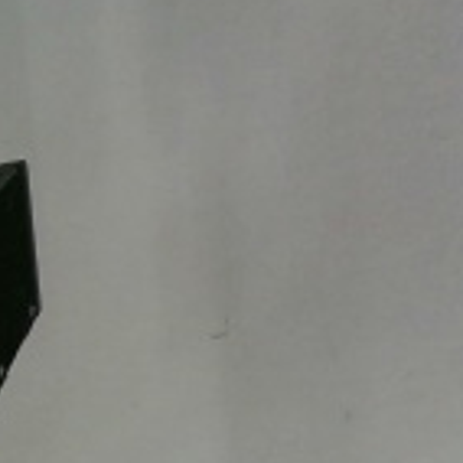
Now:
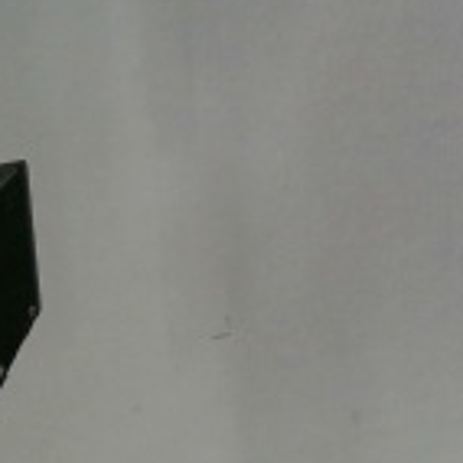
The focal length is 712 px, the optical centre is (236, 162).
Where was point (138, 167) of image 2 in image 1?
[141, 170]
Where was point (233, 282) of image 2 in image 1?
[231, 283]
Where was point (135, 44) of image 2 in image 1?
[141, 49]
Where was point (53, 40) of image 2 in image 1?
[62, 45]
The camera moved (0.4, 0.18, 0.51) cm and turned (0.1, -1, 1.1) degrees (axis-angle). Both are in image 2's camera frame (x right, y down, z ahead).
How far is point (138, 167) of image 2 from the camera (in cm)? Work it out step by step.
In image 1: (141, 170)
Lens distortion: small
Without the rotation = (141, 170) rotated by (-0.1, 1, -1.1) degrees = (154, 173)
Shift in x = 154 − 138 = 16 px
Pixels from centre = 154 − 236 = -82 px
Depth = (focal length × move right − pixels from centre × move ahead) / shift = (712 × 0.4 − (-82) × 0.51) / 16 = (284.8 − (-41.82)) / 16 = 326.62 / 16 = 20.4 cm
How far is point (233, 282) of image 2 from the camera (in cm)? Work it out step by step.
In image 1: (231, 283)
Lens distortion: small
Without the rotation = (231, 283) rotated by (-0.1, 1, -1.1) degrees = (246, 284)
Shift in x = 246 − 233 = 13 px
Pixels from centre = 246 − 236 = 10 px
Depth = (focal length × move right − pixels from centre × move ahead) / shift = (712 × 0.4 − 10 × 0.51) / 13 = (284.8 − 5.1) / 13 = 279.7 / 13 = 21.5 cm
